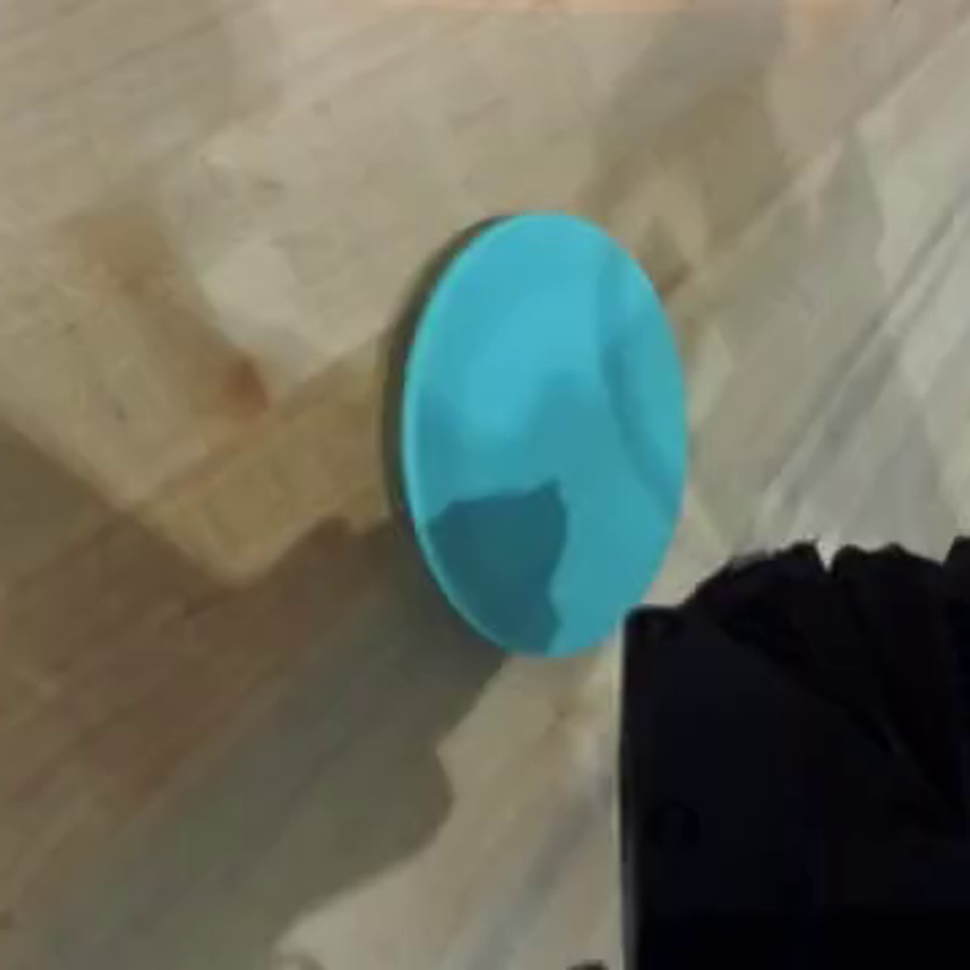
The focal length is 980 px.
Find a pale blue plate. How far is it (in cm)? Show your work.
Pixel: (545, 394)
Edges: (542, 214), (542, 653)
Span in pixels = 653 - 214 = 439 px
Physical span: about 11.2 cm
Distance from the camera = focal length * physical span / span in pixels = 980 * 11.2 / 439 = 25.0 cm
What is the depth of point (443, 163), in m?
0.230
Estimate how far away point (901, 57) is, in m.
0.456
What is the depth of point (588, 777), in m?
0.284
